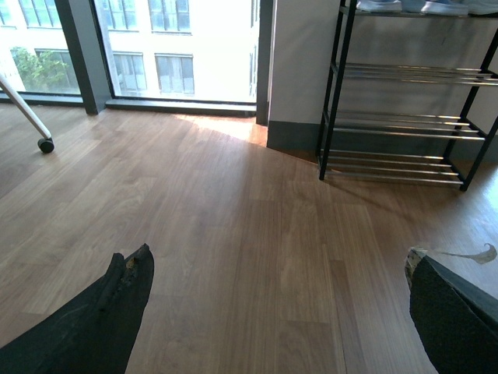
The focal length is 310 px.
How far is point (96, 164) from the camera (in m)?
1.16
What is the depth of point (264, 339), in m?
0.60
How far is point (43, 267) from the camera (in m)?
0.74
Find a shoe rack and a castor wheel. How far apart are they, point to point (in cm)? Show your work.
Shoe rack: pixel (431, 128), depth ~ 114.2 cm
Castor wheel: pixel (45, 144), depth ~ 122.4 cm
Gap across the image ~ 148.7 cm
Depth gap = 122.4 - 114.2 = 8.2 cm
Straight-line distance = sqrt(gap across the image**2 + depth gap**2) = sqrt(148.7**2 + 8.2**2) = 148.9 cm
